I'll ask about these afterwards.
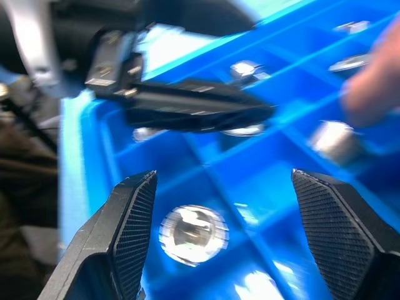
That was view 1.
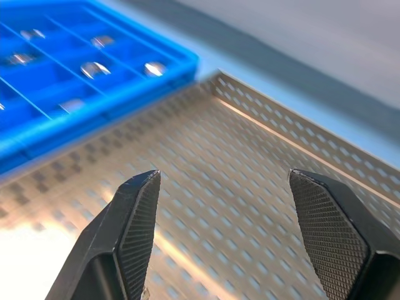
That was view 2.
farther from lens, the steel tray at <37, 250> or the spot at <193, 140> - the spot at <193, 140>
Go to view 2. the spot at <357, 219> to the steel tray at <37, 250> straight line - 0.222 metres
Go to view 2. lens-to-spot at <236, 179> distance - 0.287 metres
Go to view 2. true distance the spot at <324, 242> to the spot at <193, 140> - 0.245 metres
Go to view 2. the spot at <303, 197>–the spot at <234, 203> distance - 0.177 metres
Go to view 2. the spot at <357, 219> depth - 0.064 metres
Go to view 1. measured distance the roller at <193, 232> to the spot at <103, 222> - 0.090 metres
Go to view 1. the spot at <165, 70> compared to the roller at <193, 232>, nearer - the roller at <193, 232>
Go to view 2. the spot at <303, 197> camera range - 0.091 metres
